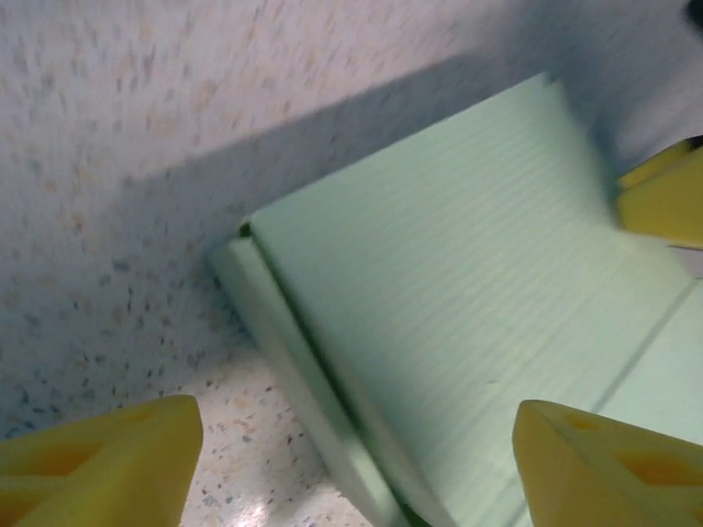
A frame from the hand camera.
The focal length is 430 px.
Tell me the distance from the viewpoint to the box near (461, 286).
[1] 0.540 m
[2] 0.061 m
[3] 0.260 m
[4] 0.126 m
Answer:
[4]
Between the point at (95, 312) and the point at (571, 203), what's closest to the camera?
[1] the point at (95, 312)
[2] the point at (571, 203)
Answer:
[1]
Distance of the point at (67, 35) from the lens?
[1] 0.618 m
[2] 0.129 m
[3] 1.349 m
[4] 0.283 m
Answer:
[2]
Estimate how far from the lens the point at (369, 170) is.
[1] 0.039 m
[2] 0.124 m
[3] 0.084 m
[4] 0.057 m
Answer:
[2]
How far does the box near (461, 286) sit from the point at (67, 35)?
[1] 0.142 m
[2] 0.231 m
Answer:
[1]
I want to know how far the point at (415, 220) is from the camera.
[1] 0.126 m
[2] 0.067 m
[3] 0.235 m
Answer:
[1]
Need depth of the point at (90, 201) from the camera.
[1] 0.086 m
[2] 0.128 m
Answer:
[2]
